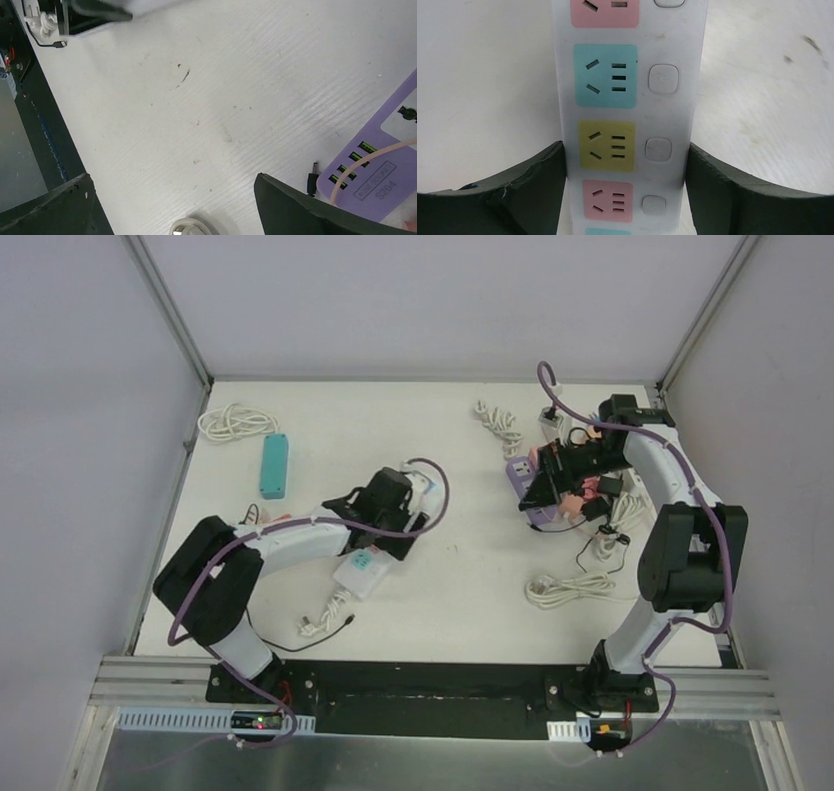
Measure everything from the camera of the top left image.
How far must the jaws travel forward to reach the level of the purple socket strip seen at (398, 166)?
0.9 inches
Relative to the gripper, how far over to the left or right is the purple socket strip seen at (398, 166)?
5.8 inches right
